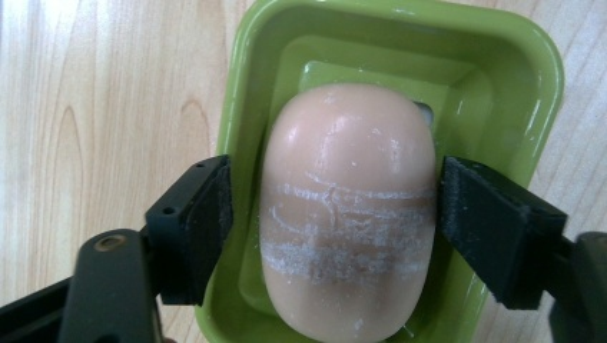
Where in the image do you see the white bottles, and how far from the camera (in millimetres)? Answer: I can't see the white bottles here.
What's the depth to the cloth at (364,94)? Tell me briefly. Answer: I can't tell, because I don't see any cloth.
At which pixel can you see a green soap dish, and how far away, in millimetres? Answer: (537,70), 80 mm
Camera-to-pixel (440,59) range? Use a full sentence. Answer: From where the picture was taken, pixel (440,59) is about 102 mm away.
